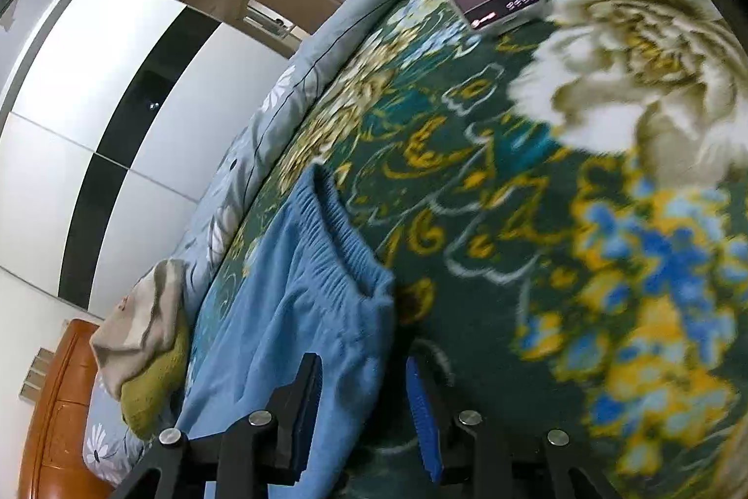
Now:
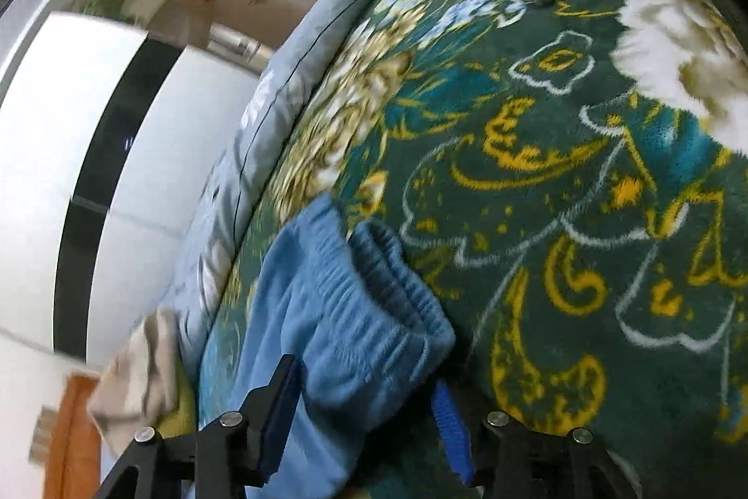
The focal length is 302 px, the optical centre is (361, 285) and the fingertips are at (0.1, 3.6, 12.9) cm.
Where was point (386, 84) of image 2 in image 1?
[371, 94]
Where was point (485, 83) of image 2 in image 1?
[424, 104]
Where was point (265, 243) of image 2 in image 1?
[267, 210]
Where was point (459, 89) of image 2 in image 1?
[409, 107]
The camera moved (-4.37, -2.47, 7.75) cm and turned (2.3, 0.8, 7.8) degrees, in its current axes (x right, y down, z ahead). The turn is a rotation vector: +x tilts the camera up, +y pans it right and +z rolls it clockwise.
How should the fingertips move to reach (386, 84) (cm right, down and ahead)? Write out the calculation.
In image 1: (371, 94)
Lens distortion: too large to triangulate
Depth ≈ 22.7 cm
Right of the camera ≈ 2.2 cm
Down from the camera ≈ -18.0 cm
From the fingertips = (right, down, depth) - fingertips = (2.2, -18.0, 22.7) - (0.1, 3.6, 12.9) = (2.1, -21.6, 9.8) cm
Would closing now pinch that exact spot? no
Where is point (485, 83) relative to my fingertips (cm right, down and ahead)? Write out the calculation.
In image 1: (424, 104)
Lens distortion: too large to triangulate
Depth ≈ 13.6 cm
Right of the camera ≈ 7.2 cm
Down from the camera ≈ -11.7 cm
From the fingertips = (right, down, depth) - fingertips = (7.2, -11.7, 13.6) - (0.1, 3.6, 12.9) = (7.1, -15.3, 0.7) cm
Would closing now pinch that exact spot? no
